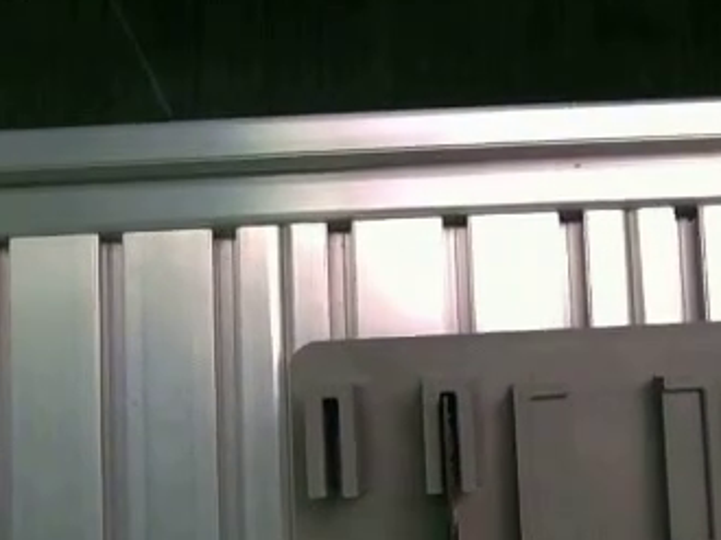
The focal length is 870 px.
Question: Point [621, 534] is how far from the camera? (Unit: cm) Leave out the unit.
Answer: 26.7

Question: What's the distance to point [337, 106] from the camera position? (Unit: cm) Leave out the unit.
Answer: 108.1

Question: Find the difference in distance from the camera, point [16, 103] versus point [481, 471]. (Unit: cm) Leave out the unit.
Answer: 84.2

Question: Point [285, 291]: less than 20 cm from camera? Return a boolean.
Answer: False

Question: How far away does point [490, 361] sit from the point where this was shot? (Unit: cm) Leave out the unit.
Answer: 27.7

